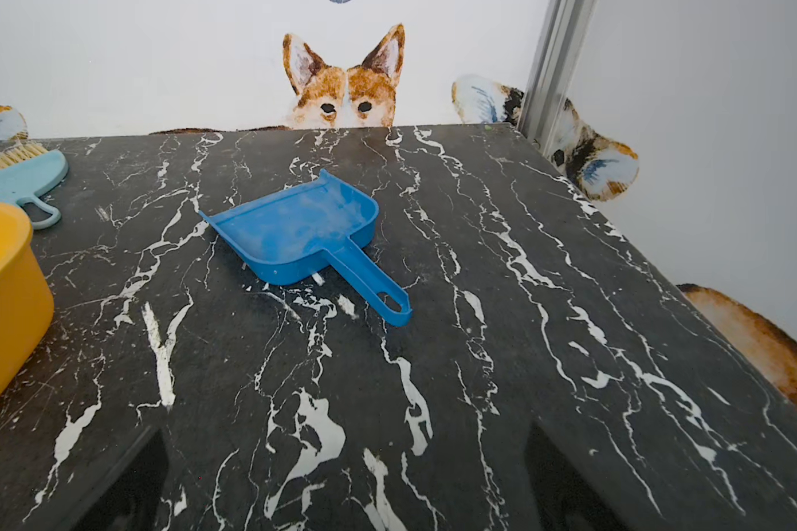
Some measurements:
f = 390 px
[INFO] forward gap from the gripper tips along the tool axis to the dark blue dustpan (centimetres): 22.3
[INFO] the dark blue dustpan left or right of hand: left
